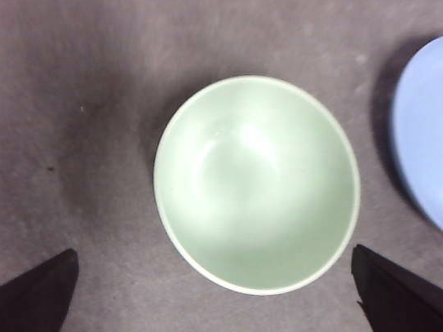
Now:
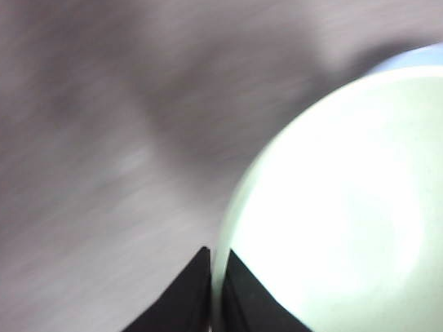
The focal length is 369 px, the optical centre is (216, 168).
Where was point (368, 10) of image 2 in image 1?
[416, 5]
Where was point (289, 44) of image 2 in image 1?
[357, 21]
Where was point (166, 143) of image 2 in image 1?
hidden
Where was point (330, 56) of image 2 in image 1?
[389, 34]
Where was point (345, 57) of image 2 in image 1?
[400, 37]
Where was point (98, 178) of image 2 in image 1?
hidden
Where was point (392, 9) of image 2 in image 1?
[434, 7]
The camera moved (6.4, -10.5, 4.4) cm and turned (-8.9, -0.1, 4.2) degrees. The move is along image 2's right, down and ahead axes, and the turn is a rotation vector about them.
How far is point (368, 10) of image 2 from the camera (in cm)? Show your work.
Same point in image 1: (416, 5)
Lens distortion: small
Corrected for the turn = (416, 5) rotated by (8.9, 0.1, -4.2) degrees = (419, -86)
Disparity in y = -86 - 10 = -96 px
Pixels from centre = -86 - 168 = -254 px
Depth = (focal length · move down - pixels from centre · move ahead) / disparity = (369 · (-10.5) - (-254) · 4.4) / (-96) = (-3874.5 - (-1117.6)) / (-96) = -2756.9 / (-96) = 28.7 cm
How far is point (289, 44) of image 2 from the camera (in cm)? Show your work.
Same point in image 1: (357, 21)
Lens distortion: small
Corrected for the turn = (357, 21) rotated by (8.9, 0.1, -4.2) degrees = (355, -62)
Disparity in y = -62 - 44 = -106 px
Pixels from centre = -62 - 168 = -230 px
Depth = (focal length · move down - pixels from centre · move ahead) / disparity = (369 · (-10.5) - (-230) · 4.4) / (-106) = (-3874.5 - (-1012)) / (-106) = -2862.5 / (-106) = 27.0 cm
